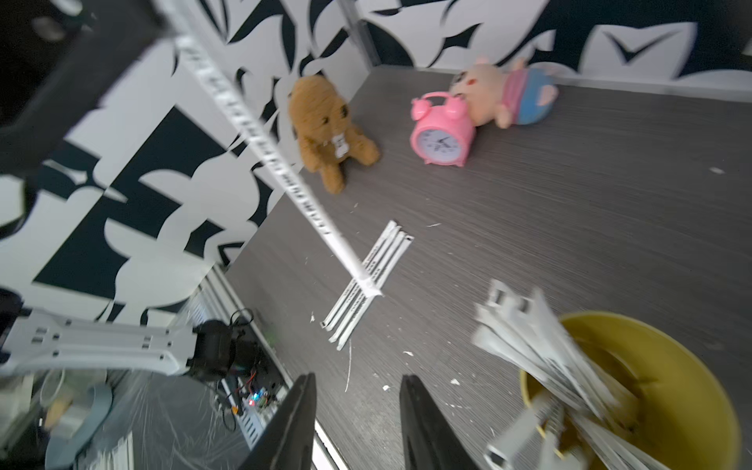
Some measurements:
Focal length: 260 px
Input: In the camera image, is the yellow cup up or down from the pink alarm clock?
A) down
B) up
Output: A
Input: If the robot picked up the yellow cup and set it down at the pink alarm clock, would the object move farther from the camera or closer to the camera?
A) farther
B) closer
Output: A
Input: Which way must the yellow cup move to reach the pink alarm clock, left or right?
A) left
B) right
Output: A
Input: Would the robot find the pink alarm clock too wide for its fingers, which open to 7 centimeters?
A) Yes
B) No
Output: A
